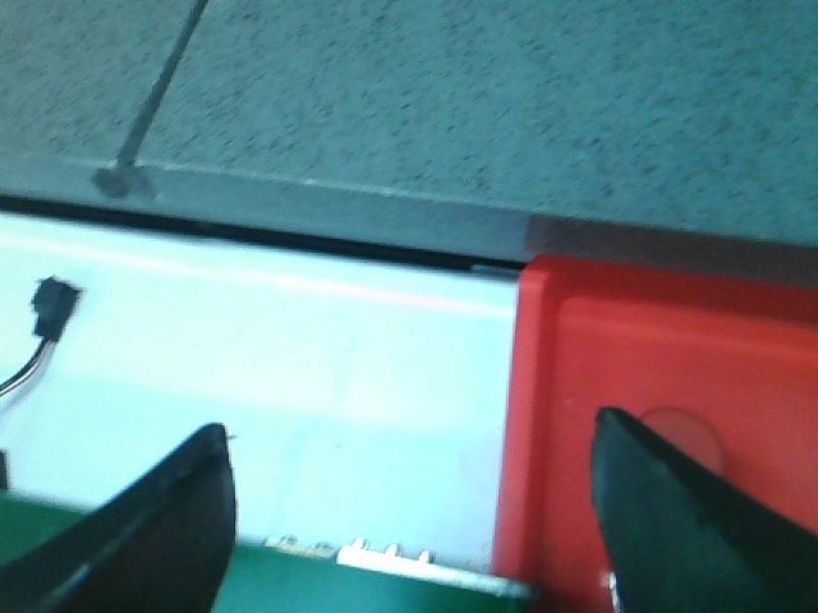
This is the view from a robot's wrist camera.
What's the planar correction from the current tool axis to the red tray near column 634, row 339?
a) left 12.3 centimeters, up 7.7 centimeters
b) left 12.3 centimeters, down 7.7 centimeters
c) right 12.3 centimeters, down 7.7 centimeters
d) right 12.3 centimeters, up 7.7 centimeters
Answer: c
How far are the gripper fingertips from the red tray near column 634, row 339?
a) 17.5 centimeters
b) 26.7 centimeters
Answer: b
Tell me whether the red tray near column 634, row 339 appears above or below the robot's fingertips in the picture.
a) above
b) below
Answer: a
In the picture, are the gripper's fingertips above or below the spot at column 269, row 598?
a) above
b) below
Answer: a
